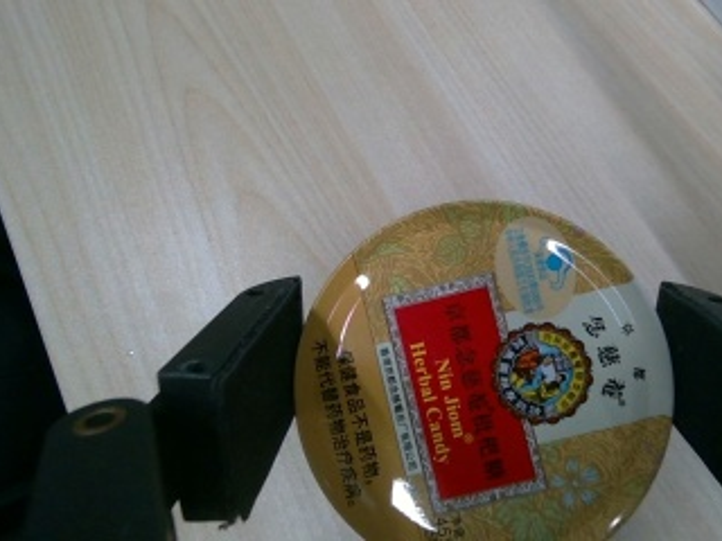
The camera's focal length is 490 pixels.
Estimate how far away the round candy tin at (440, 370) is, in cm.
7.6
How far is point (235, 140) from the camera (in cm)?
15.4
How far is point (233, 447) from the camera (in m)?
0.063
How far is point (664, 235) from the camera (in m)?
0.140
